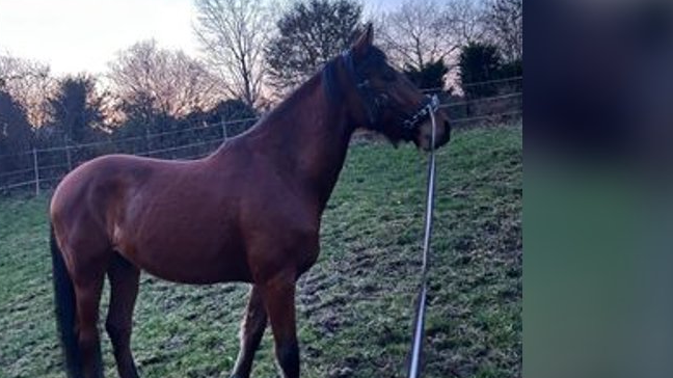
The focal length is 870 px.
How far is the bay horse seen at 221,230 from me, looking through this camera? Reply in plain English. Looks like 13.9ft.
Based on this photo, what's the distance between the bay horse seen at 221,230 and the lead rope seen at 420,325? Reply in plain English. I'd say 3.5ft.
